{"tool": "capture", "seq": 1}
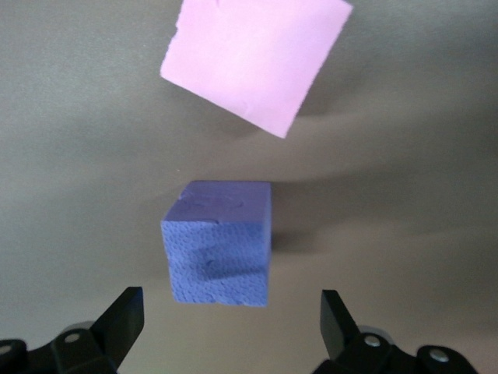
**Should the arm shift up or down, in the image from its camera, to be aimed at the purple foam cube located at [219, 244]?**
up

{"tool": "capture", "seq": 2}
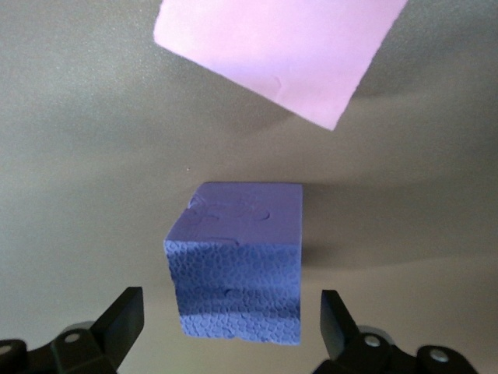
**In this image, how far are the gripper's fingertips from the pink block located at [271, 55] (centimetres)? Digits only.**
12.9

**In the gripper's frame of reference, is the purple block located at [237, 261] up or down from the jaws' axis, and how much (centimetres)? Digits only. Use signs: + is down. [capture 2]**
-3.7

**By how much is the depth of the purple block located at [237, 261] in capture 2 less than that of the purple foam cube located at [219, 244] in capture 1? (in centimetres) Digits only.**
4.1

